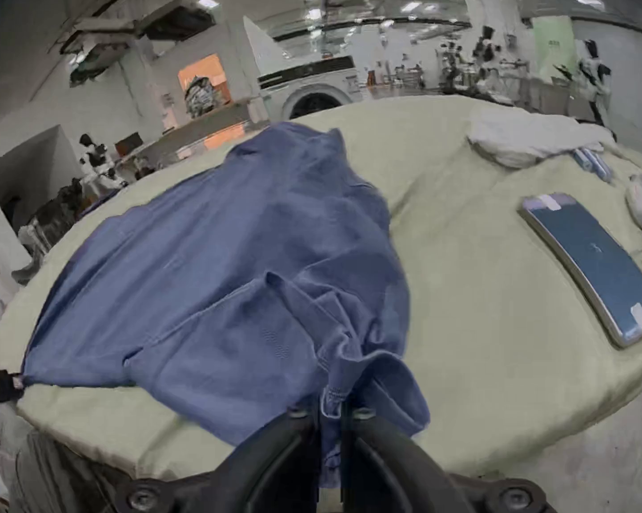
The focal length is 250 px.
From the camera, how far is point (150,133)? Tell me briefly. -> The camera sees point (150,133) at a depth of 484.0 cm.
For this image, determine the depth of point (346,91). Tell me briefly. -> The camera sees point (346,91) at a depth of 134.9 cm.
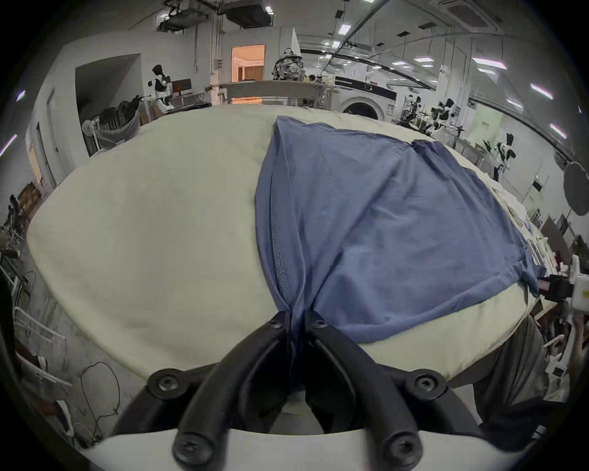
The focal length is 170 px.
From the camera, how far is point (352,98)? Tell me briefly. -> The camera sees point (352,98) at a depth of 114.1 cm.
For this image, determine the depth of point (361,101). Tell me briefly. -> The camera sees point (361,101) at a depth of 115.6 cm.
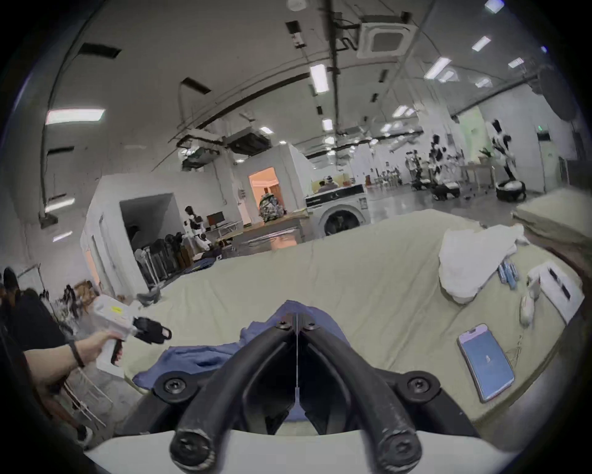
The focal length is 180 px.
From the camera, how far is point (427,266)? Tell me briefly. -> The camera sees point (427,266) at a depth of 44.7 cm.
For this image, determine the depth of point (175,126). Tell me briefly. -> The camera sees point (175,126) at a depth of 489.8 cm.
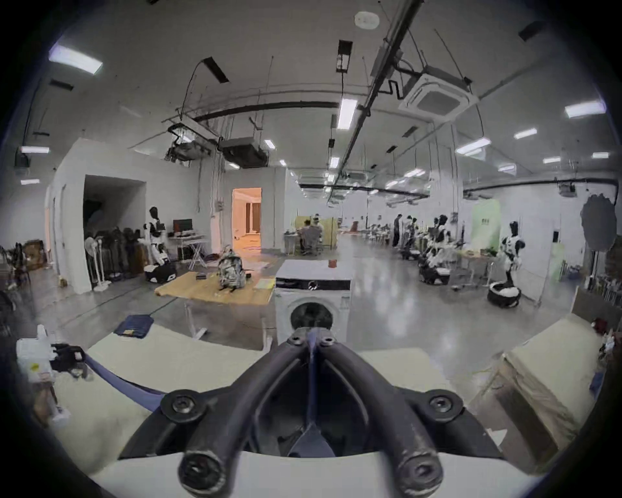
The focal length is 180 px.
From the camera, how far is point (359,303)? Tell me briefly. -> The camera sees point (359,303) at a depth of 283.7 cm.
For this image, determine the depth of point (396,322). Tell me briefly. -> The camera sees point (396,322) at a depth of 220.4 cm.
